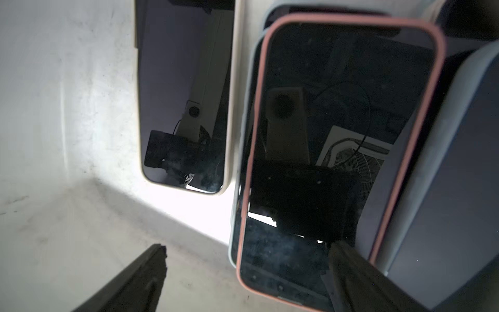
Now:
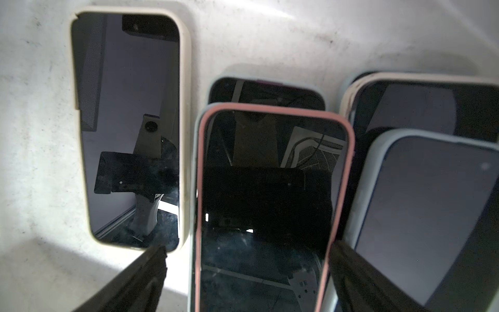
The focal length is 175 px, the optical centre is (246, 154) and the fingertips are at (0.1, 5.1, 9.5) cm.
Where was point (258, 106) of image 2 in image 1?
[326, 16]
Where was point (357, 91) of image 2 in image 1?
[445, 1]
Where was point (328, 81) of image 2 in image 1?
[399, 7]
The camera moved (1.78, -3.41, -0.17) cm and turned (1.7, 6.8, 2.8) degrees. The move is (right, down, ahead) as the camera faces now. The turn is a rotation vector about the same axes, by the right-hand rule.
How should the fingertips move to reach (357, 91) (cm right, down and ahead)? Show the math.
Match in image 1: (445, 1)
Lens distortion: small
Without the rotation = (445, 1) rotated by (-1.7, -6.8, -2.8) degrees = (393, 18)
Shift in y = 18 - 91 = -73 px
Pixels from centre = 18 - 154 = -136 px
Depth = (focal length × move down - pixels from centre × move ahead) / shift = (175 × (-3.41) - (-136) × (-0.17)) / (-73) = (-596.75 - 23.12) / (-73) = -619.87 / (-73) = 8.5 cm
Right of the camera ≈ 5.4 cm
Down from the camera ≈ -2.8 cm
From the fingertips = (right, down, depth) - fingertips = (5.4, -2.8, 8.5) - (0.1, 5.1, 9.5) = (5.3, -7.9, -1.0) cm
Is that point where the fingertips would close? no
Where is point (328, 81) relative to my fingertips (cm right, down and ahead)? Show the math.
Match in image 1: (399, 7)
Lens distortion: small
Without the rotation = (399, 7) rotated by (-1.7, -6.8, -2.8) degrees = (357, 22)
Shift in y = 22 - 81 = -59 px
Pixels from centre = 22 - 154 = -132 px
Depth = (focal length × move down - pixels from centre × move ahead) / shift = (175 × (-3.41) - (-132) × (-0.17)) / (-59) = (-596.75 - 22.44) / (-59) = -619.19 / (-59) = 10.5 cm
Right of the camera ≈ 4.9 cm
Down from the camera ≈ -4.1 cm
From the fingertips = (right, down, depth) - fingertips = (4.9, -4.1, 10.5) - (0.1, 5.1, 9.5) = (4.8, -9.2, 1.0) cm
Is that point where the fingertips would close? no
